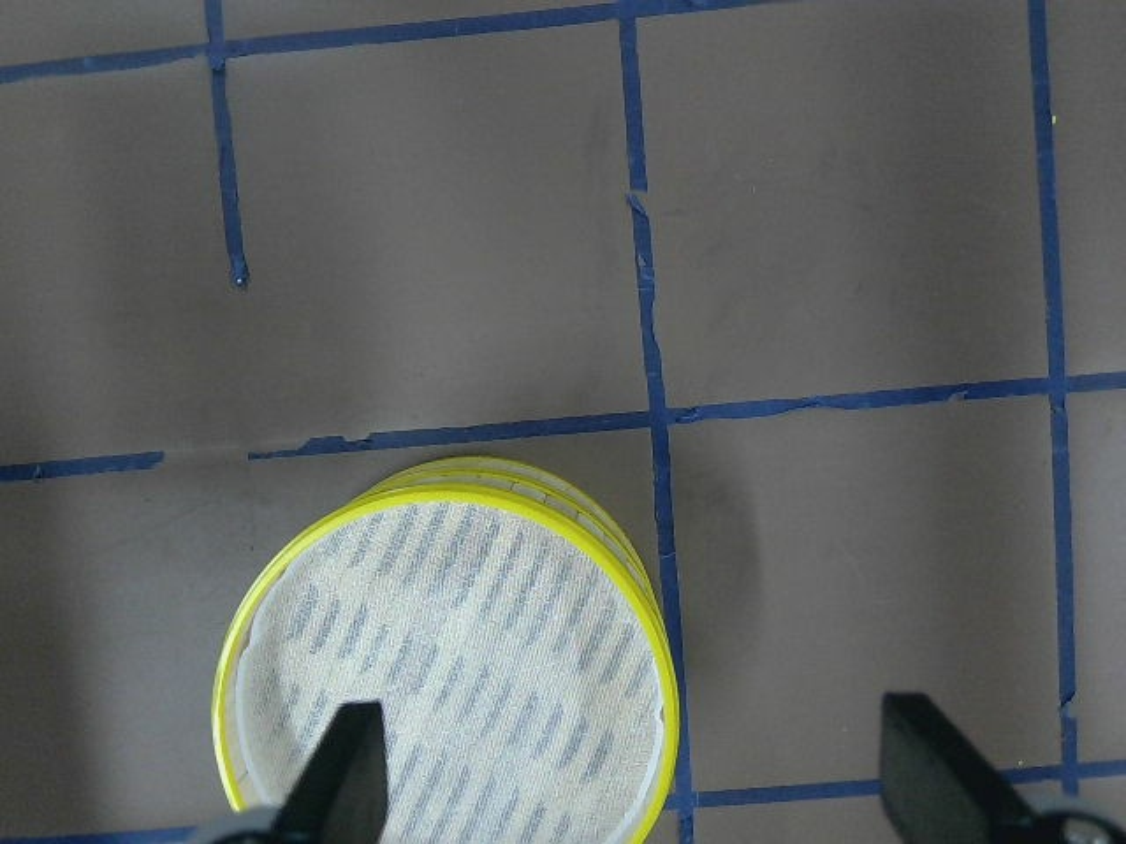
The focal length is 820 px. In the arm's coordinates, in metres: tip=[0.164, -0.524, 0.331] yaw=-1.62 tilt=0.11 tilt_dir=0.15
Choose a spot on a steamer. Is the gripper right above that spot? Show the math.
Steamer: at (449, 695)
Going straight down, the gripper lands at: (605, 545)
Offset right in the picture: about -0.079 m
Offset up in the picture: about -0.081 m
Picture right, in the arm's axes = (cos(yaw), sin(yaw)) = (cos(-1.62), sin(-1.62)) = (-0.049, -0.999)
Picture up, in the arm's axes = (-sin(yaw), cos(yaw)) = (0.999, -0.049)
Move = offset right * picture right + offset up * picture up = -0.079 * (-0.049, -0.999) + (-0.081) * (0.999, -0.049) = (-0.077, 0.083) m
Goal = tip + move = (0.164, -0.524) + (-0.077, 0.083) = (0.087, -0.441) m
Length of the move = sqrt((-0.077)^2 + 0.083^2) = 0.113 m
Lined up (within 0.02 m)? 0.113 >= 0.02, so no
